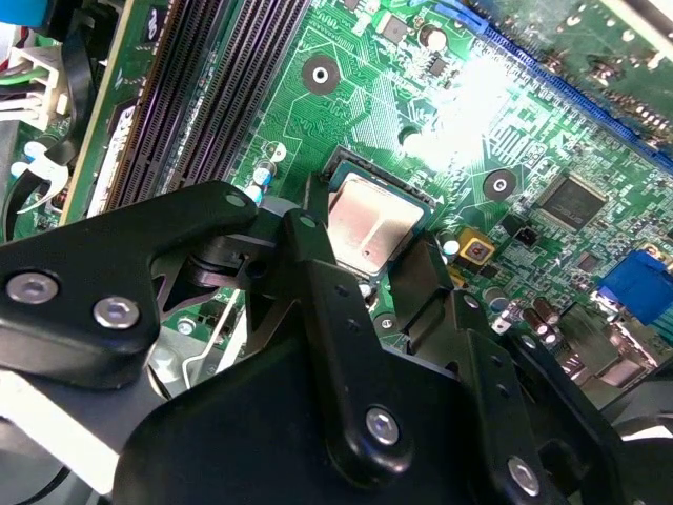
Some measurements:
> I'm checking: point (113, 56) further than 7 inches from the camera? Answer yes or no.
no
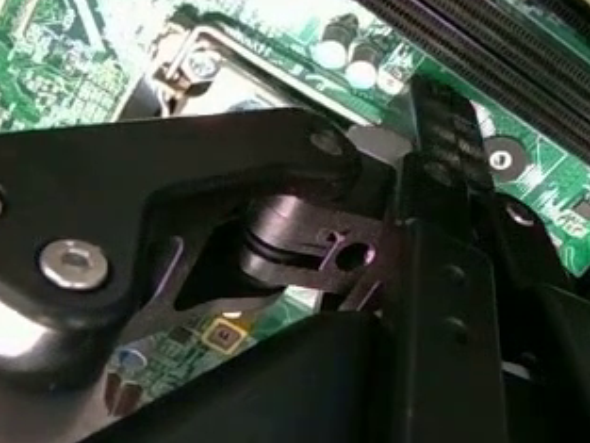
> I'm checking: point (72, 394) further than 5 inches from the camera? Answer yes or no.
no
